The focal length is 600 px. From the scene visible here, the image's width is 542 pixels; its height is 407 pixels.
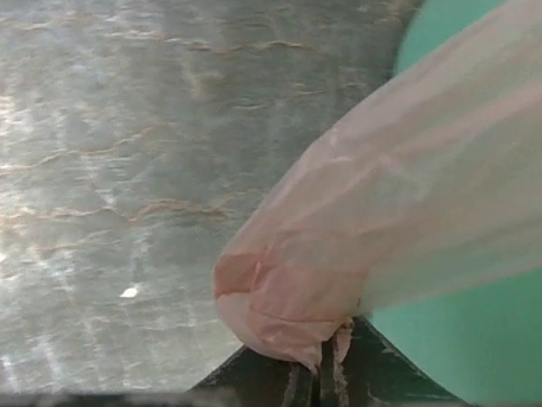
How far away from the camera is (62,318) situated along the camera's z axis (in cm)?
20.9

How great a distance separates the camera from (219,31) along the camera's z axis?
0.20 metres

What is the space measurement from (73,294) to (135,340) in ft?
0.09

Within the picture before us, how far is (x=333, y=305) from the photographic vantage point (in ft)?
0.39

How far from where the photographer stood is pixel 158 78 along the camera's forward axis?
0.20 metres

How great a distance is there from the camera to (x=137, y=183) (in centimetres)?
20.5

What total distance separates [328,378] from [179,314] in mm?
140

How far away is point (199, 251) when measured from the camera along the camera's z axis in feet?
0.70

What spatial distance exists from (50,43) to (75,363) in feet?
0.35

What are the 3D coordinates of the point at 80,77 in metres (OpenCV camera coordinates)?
(-0.059, -0.040, 0.195)

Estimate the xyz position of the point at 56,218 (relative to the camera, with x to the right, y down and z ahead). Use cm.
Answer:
(-6.9, 0.5, 20.2)

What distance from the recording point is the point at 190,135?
20.6cm

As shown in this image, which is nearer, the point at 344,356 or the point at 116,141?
the point at 344,356

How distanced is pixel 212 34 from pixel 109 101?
40mm

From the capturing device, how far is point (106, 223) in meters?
0.21

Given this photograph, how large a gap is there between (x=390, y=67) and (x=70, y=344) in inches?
5.83

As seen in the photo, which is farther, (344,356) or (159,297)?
(159,297)

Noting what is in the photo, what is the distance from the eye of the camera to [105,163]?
0.663 feet

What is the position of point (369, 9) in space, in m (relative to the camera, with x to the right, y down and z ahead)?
(0.035, -0.068, 0.211)

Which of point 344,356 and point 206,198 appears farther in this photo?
point 206,198

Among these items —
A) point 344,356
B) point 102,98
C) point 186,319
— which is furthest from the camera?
point 186,319

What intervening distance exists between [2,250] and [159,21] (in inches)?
3.50

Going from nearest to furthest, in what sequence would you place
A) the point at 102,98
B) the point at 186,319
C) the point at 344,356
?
1. the point at 344,356
2. the point at 102,98
3. the point at 186,319
